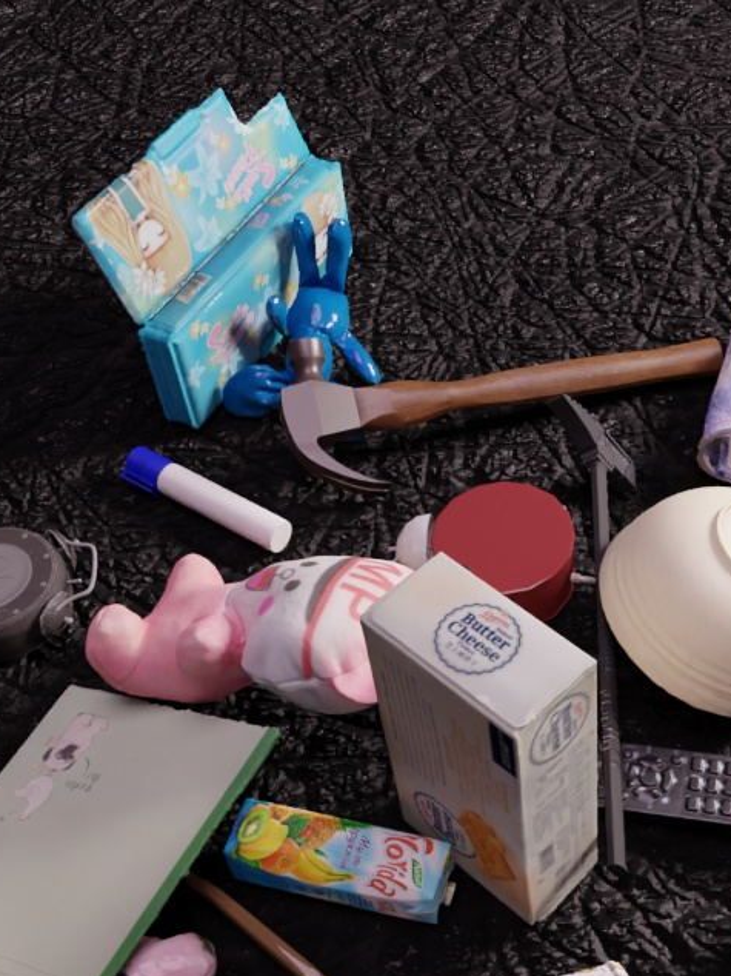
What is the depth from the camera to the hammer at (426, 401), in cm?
100.4
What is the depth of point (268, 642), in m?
0.792
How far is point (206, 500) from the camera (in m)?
0.966
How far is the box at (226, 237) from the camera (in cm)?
103.1
